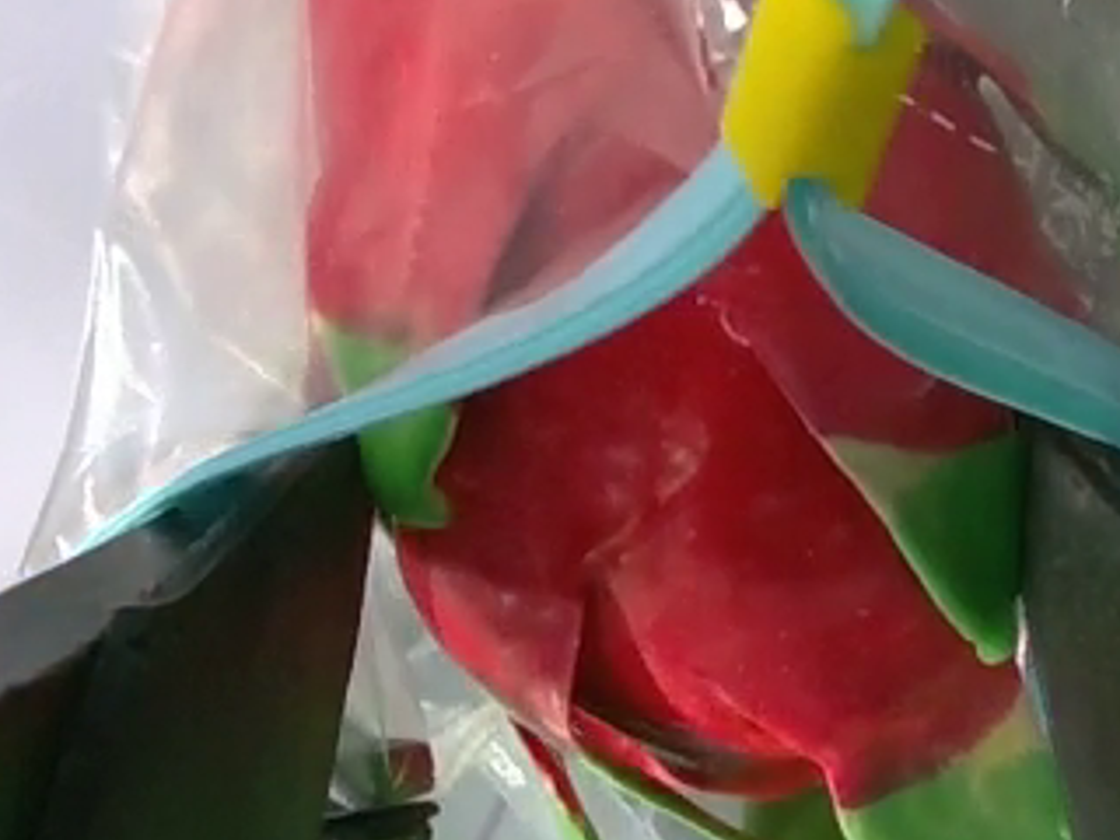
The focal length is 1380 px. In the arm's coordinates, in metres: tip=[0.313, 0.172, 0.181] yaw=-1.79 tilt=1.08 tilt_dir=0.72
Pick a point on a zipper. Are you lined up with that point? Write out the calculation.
Zipper: pixel (596, 288)
Spot straight below the gripper: (694, 428)
Offset right in the image ≈ 0.017 m (as if seen from straight overhead; perspective puts the point's pixel left of the landing spot)
Offset up in the image ≈ 0.025 m
Image right, in the arm's axes = (cos(yaw), sin(yaw)) = (cos(-1.79), sin(-1.79)) = (-0.217, -0.976)
Image up, in the arm's axes = (-sin(yaw), cos(yaw)) = (0.976, -0.217)
Move = offset right × image right + offset up × image up = 0.017 × (-0.217, -0.976) + 0.025 × (0.976, -0.217) = (0.021, -0.022) m
Goal = tip + move = (0.313, 0.172) + (0.021, -0.022) = (0.334, 0.150) m
Length of the move = √(0.021² + (-0.022)²) = 0.030 m
Lined up (within 0.02 m)? 0.030 ≥ 0.02, so no
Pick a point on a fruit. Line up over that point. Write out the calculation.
Fruit: pixel (659, 519)
Spot straight below the gripper: (694, 428)
Offset right in the image ≈ 0.011 m (as if seen from straight overhead; perspective puts the point's pixel left of the landing spot)
Offset up in the image ≈ -0.003 m
Image right, in the arm's axes = (cos(yaw), sin(yaw)) = (cos(-1.79), sin(-1.79)) = (-0.217, -0.976)
Image up, in the arm's axes = (-sin(yaw), cos(yaw)) = (0.976, -0.217)
Move = offset right × image right + offset up × image up = 0.011 × (-0.217, -0.976) + (-0.003) × (0.976, -0.217) = (-0.005, -0.010) m
Goal = tip + move = (0.313, 0.172) + (-0.005, -0.010) = (0.308, 0.162) m
Length of the move = √((-0.005)² + (-0.010)²) = 0.011 m
Lined up to begin with (within 0.02 m)? 0.011 < 0.02, so yes
